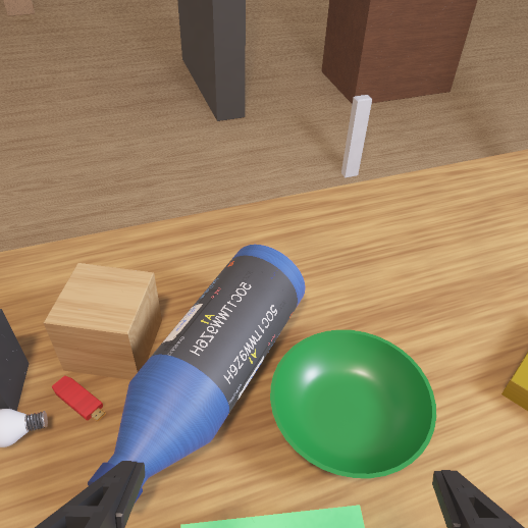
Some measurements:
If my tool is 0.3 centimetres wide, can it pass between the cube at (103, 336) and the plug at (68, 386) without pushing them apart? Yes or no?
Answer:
Yes.
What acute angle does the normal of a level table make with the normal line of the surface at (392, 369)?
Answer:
49°.
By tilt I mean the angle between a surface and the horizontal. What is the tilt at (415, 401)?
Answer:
50°.
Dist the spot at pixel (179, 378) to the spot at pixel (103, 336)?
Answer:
7.4 centimetres.
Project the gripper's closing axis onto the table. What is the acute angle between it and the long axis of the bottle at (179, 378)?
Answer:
65°.
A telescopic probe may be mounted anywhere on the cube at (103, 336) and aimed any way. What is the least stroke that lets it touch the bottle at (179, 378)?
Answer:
1.5 centimetres.
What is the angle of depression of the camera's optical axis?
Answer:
45°.
